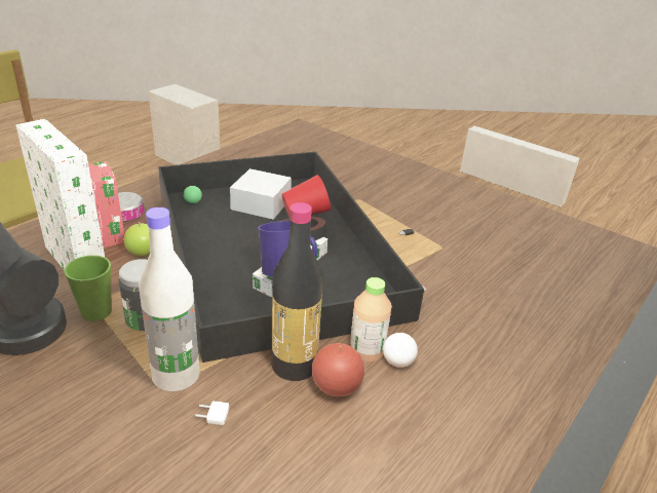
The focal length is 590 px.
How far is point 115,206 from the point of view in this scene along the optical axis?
1193 mm

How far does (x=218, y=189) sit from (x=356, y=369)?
732mm

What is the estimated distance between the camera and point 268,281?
1.102m

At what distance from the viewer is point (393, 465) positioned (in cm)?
82.8

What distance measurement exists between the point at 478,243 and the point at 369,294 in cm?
48.1

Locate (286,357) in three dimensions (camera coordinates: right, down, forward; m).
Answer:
(-0.066, 0.175, 0.922)

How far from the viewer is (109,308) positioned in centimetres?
104.2

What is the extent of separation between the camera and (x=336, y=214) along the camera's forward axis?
4.580 ft

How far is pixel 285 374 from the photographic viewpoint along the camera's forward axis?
0.943m

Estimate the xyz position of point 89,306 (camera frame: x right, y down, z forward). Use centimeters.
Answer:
(-41.6, 10.5, 100.9)

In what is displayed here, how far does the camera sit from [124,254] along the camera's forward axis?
1.213 meters

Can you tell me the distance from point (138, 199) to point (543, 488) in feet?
4.071

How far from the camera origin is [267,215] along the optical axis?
135.6 centimetres

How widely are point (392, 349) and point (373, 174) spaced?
28.87 inches

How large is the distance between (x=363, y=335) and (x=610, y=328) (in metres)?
0.490

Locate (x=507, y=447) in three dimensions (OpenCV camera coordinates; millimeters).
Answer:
(262, 294, 869)

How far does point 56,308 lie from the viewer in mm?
1005

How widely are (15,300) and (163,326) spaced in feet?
0.851
